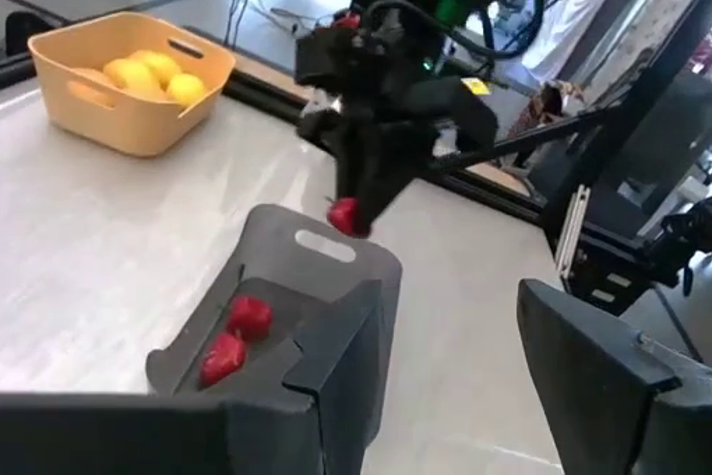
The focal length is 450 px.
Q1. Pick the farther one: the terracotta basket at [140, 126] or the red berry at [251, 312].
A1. The terracotta basket, I'd say.

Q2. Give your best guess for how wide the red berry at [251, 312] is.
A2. Around 3.3 cm across.

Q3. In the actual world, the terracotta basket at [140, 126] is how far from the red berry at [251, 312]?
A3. Around 24.6 cm, point to point.

